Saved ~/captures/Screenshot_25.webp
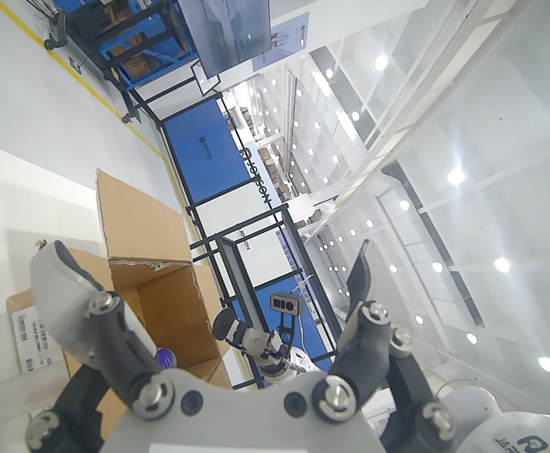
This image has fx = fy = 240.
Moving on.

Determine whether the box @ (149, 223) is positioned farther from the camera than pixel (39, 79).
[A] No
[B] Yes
A
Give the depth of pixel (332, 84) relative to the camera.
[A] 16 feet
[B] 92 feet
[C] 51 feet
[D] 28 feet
A
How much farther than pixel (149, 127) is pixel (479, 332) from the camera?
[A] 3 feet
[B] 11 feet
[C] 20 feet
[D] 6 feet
D
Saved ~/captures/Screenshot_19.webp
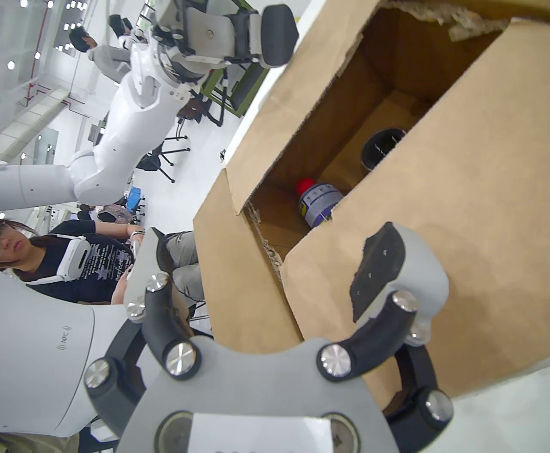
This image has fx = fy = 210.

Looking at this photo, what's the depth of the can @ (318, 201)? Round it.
1 foot
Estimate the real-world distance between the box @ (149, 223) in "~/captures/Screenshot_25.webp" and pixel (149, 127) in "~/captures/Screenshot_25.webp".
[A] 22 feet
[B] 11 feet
B
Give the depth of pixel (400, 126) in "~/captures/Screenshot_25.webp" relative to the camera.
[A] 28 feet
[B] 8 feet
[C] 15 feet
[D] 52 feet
C
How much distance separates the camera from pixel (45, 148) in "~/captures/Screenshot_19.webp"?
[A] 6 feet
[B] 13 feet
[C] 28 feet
B
